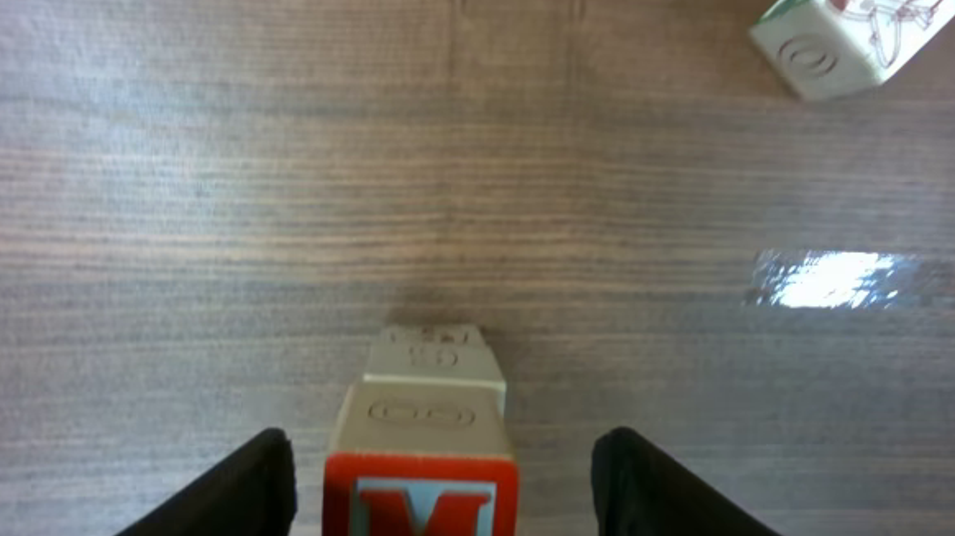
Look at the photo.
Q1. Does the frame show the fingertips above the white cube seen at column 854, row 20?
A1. No.

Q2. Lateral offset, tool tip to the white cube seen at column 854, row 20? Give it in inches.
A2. Roughly 4.1 in to the right for the white cube seen at column 854, row 20.

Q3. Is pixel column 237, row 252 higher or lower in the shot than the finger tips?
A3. In the shot, pixel column 237, row 252 appears higher than the finger tips.

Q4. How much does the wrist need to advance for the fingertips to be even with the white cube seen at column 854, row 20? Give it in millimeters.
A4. Approximately 78 mm.

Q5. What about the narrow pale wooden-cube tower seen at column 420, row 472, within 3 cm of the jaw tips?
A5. yes

